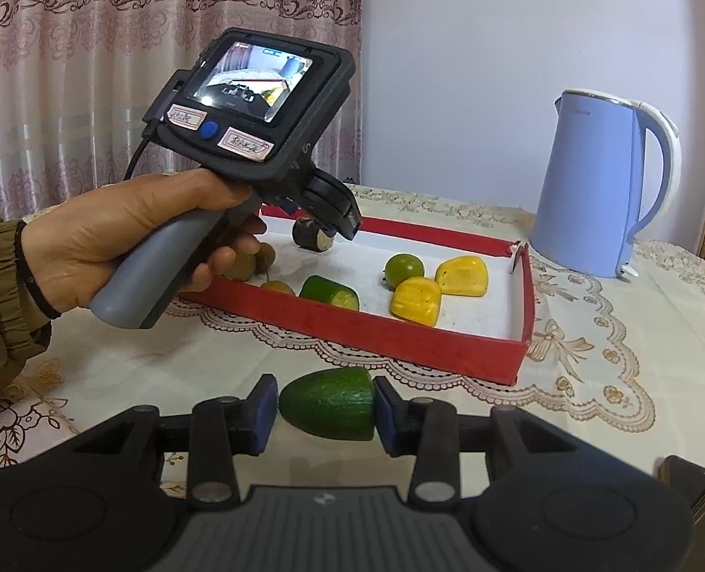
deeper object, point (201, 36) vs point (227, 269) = point (201, 36)
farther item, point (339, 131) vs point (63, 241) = point (339, 131)
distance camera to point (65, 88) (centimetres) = 68
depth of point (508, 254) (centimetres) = 38
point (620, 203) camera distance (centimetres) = 38
